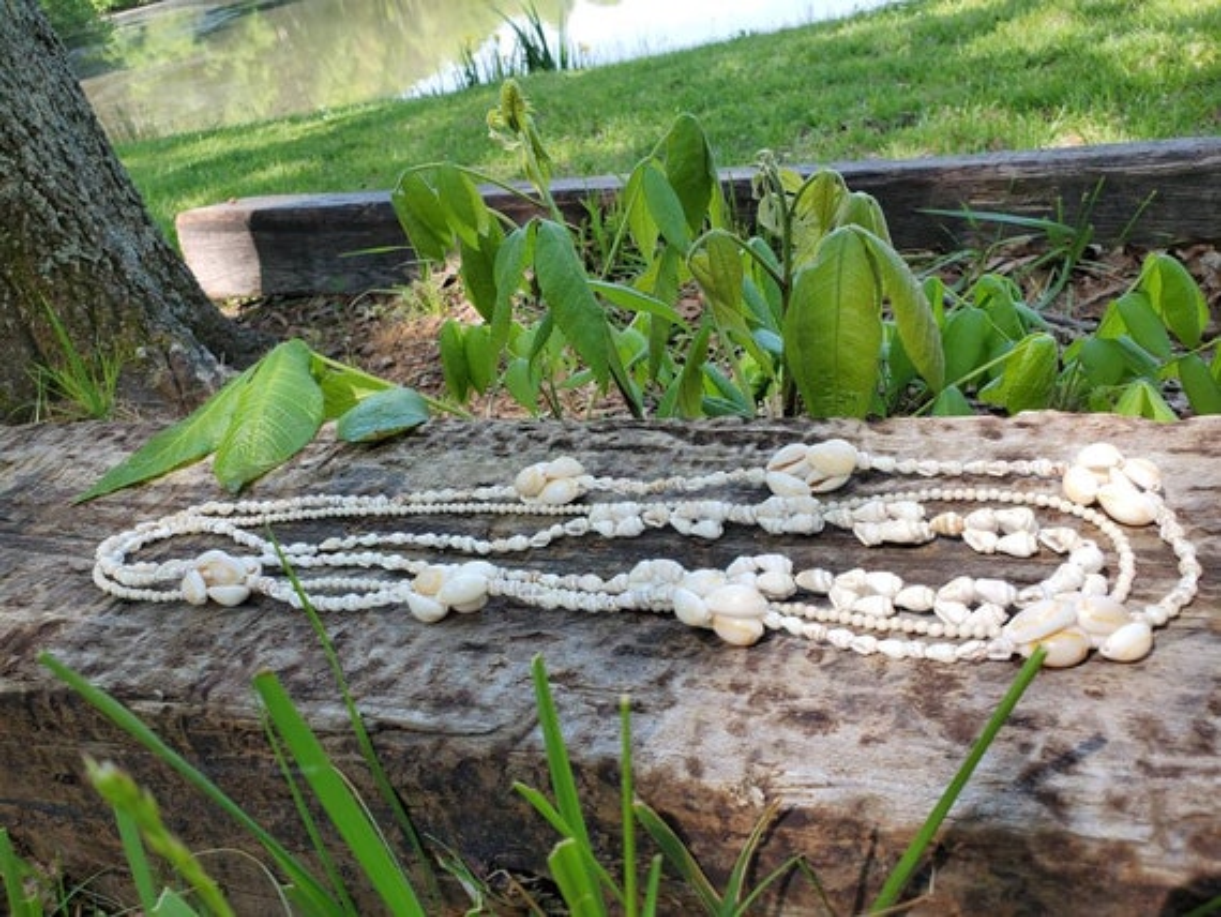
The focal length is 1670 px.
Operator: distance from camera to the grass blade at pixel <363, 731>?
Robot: 56.7 centimeters
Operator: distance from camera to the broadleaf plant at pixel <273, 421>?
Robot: 78.6 centimeters
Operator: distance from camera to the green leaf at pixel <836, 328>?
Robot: 70.9 centimeters
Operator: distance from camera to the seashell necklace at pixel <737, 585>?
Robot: 60.7 centimeters
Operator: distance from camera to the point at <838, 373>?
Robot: 73.0 centimeters
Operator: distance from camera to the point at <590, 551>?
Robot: 68.3 centimeters
